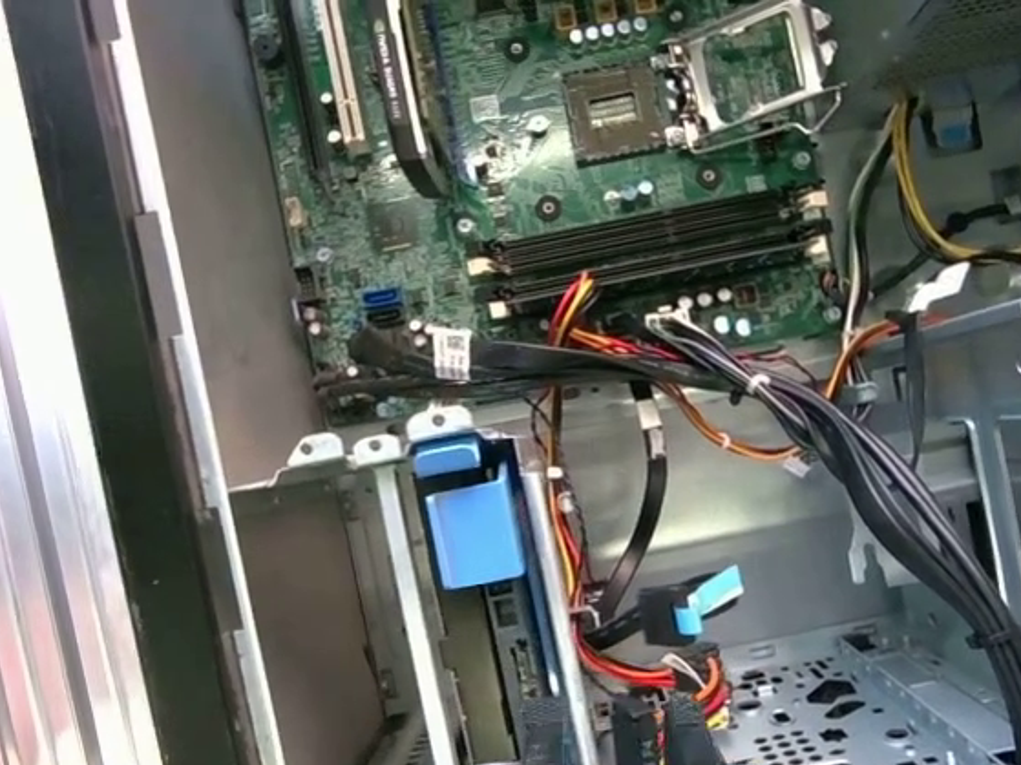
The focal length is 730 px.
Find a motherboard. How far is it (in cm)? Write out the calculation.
Pixel: (477, 154)
Endpoints: (280, 190), (817, 166)
Apparent span = √((817 - 280)² + (190 - 166)²) = 538 px
Actual span ≈ 24.6 cm
Depth = focal length × actual span / apparent span = 730 × 24.6 / 538 = 33.4 cm
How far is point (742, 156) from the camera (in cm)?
33.1
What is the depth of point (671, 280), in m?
0.320
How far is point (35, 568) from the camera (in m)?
0.351
